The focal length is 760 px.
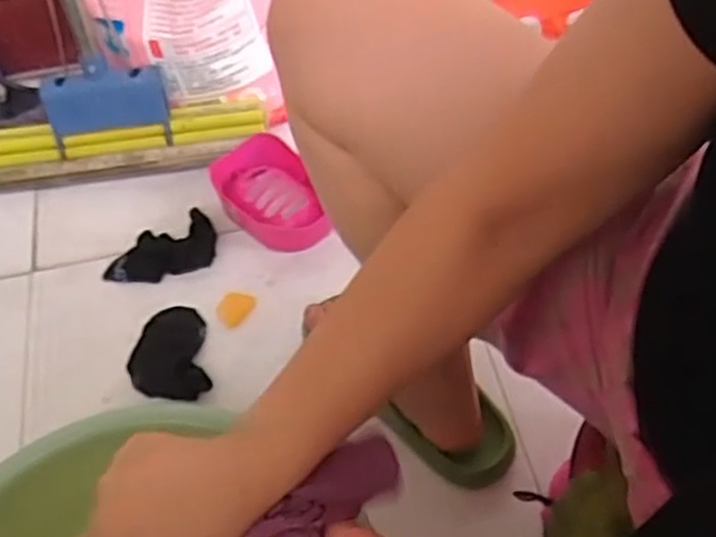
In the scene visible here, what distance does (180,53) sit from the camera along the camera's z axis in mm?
875

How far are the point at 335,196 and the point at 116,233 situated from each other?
47.3 centimetres

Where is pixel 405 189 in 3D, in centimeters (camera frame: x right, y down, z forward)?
(3.4, -5.7, 54.5)

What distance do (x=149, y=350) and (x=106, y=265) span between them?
0.472 ft

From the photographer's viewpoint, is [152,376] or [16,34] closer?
[152,376]

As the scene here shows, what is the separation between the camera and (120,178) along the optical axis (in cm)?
94.8

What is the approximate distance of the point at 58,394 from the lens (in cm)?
78.0

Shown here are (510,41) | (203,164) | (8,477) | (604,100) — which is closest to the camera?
(604,100)

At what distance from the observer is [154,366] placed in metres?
0.78

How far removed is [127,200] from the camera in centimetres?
94.9

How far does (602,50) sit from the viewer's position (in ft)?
1.01

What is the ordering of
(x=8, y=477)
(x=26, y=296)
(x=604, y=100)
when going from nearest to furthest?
(x=604, y=100) → (x=8, y=477) → (x=26, y=296)

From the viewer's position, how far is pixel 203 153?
0.94 m

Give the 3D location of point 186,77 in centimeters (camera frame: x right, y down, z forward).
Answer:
(-20.3, -22.7, 89.8)

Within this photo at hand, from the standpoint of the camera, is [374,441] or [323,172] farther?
[323,172]

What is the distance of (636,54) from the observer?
0.975 feet

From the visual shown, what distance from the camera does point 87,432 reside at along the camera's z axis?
0.62 meters

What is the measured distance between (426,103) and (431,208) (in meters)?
0.17

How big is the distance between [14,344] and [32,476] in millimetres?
249

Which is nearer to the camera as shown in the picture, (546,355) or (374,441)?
(374,441)

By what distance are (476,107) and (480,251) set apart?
177mm

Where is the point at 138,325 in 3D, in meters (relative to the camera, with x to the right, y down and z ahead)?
(-0.239, 0.062, 0.825)
